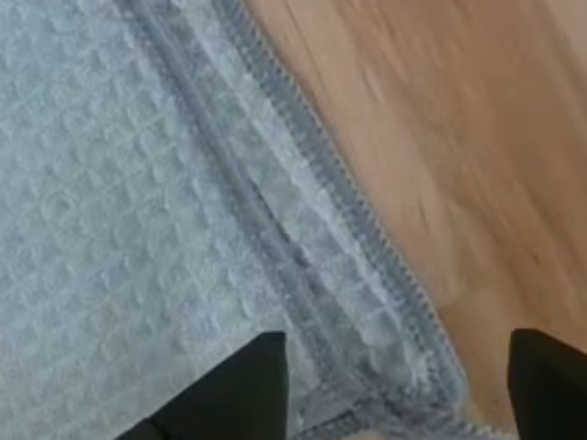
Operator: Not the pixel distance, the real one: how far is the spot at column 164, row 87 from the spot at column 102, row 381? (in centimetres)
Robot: 7.0
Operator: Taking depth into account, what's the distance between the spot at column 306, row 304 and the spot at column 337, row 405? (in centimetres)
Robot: 2.3
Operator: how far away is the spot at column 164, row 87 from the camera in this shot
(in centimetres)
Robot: 14.8
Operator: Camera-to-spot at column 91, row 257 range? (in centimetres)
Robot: 15.8
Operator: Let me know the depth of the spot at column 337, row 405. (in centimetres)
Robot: 14.1
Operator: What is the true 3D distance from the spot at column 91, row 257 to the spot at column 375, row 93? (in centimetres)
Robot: 7.5
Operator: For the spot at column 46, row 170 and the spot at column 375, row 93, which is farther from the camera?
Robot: spot at column 46, row 170
